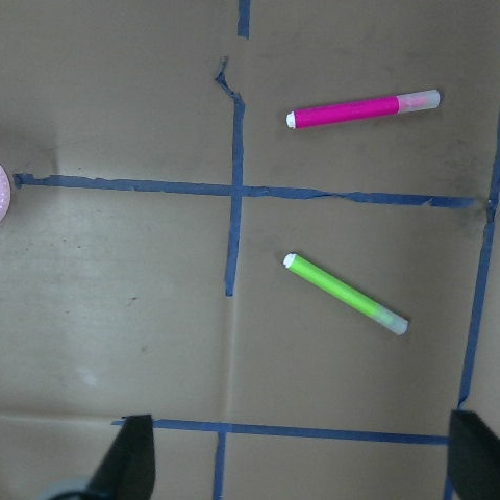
To line up with the gripper, the pink pen seen at (358, 109) must be moved to the left in this image.
The vertical direction in the image that takes the gripper away from the pink pen seen at (358, 109) is down.
